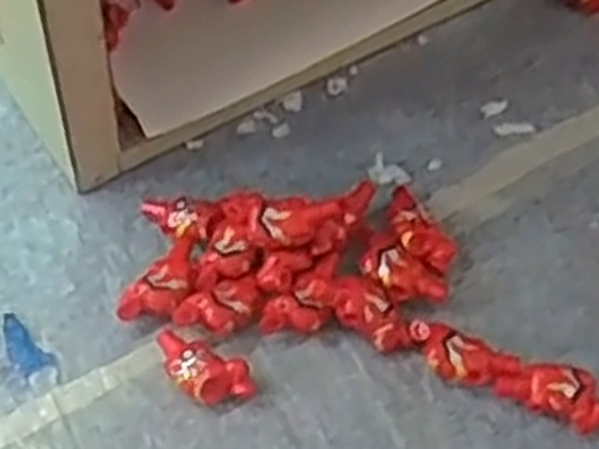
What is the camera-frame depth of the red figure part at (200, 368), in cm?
36.2
